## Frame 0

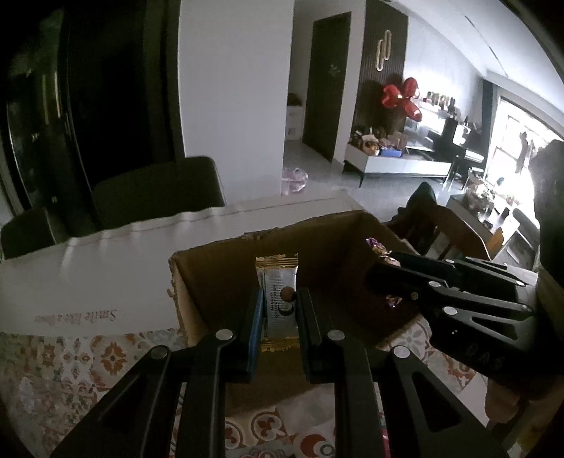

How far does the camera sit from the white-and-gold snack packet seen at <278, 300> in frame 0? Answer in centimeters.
The white-and-gold snack packet seen at <278, 300> in frame 0 has a depth from the camera of 11.5 cm.
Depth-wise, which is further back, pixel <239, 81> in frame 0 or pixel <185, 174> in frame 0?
Of the two, pixel <239, 81> in frame 0 and pixel <185, 174> in frame 0, the farther is pixel <239, 81> in frame 0.
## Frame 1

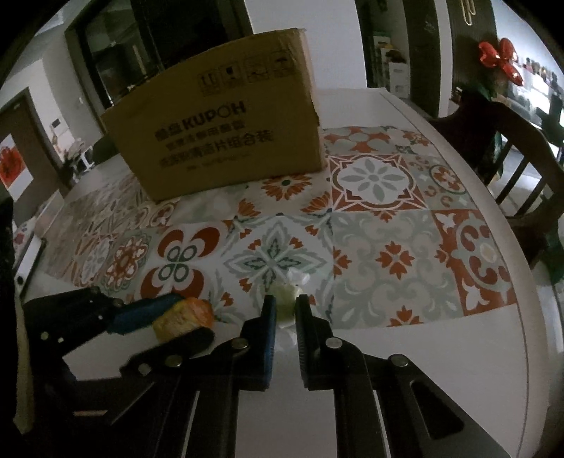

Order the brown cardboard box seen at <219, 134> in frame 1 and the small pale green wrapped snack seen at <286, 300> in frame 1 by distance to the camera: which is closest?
Of the brown cardboard box seen at <219, 134> in frame 1 and the small pale green wrapped snack seen at <286, 300> in frame 1, the one in front from the camera's view is the small pale green wrapped snack.
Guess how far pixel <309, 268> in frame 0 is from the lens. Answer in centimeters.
The camera depth at pixel <309, 268> in frame 0 is 28.5 cm.
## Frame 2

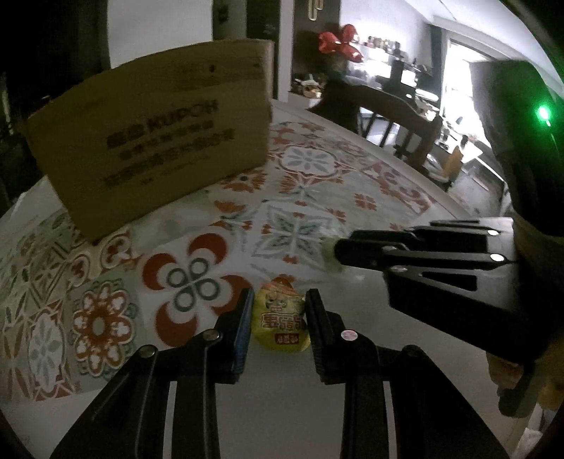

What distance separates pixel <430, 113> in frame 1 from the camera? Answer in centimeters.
The camera depth at pixel <430, 113> in frame 1 is 191.6 cm.
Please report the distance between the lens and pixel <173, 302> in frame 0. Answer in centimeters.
The depth of pixel <173, 302> in frame 0 is 30.9 cm.
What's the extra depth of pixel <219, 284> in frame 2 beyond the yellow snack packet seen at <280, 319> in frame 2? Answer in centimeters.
The offset in depth of pixel <219, 284> in frame 2 relative to the yellow snack packet seen at <280, 319> in frame 2 is 4.3 cm.
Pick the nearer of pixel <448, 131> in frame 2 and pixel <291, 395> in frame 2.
Of the two, pixel <448, 131> in frame 2 and pixel <291, 395> in frame 2, the one nearest the camera is pixel <291, 395> in frame 2.
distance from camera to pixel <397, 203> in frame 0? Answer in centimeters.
In camera coordinates, pixel <397, 203> in frame 0 has a depth of 201.9 cm.
